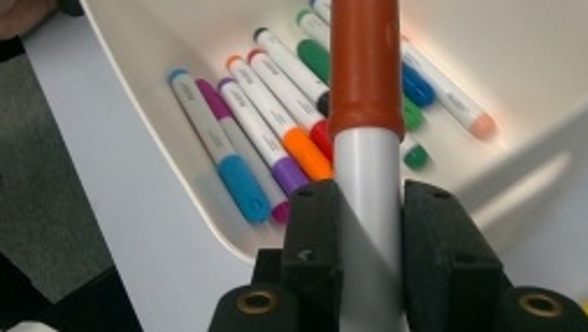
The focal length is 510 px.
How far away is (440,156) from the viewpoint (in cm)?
31.3

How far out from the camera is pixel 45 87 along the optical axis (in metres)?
0.431

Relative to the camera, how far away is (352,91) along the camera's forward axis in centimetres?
10.5

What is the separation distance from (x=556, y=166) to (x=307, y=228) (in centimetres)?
16.0

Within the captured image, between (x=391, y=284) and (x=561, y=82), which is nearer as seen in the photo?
(x=391, y=284)

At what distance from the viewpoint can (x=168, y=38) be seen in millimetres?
356

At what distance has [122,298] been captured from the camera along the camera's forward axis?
437 mm

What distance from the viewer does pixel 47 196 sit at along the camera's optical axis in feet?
4.188

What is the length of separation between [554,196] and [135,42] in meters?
0.251

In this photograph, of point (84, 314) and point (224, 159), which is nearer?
point (224, 159)

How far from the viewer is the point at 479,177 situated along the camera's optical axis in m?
0.150

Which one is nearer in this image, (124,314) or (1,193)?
(124,314)

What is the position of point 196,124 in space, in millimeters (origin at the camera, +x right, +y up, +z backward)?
(-63, 27, -336)

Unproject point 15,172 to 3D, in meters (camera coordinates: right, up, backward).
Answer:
(-0.720, -0.019, -1.340)

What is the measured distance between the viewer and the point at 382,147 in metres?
0.099

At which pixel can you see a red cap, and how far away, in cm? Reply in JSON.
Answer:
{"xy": [366, 56], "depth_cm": 10.9}

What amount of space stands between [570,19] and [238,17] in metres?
0.229

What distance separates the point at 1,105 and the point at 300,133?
143.5 cm
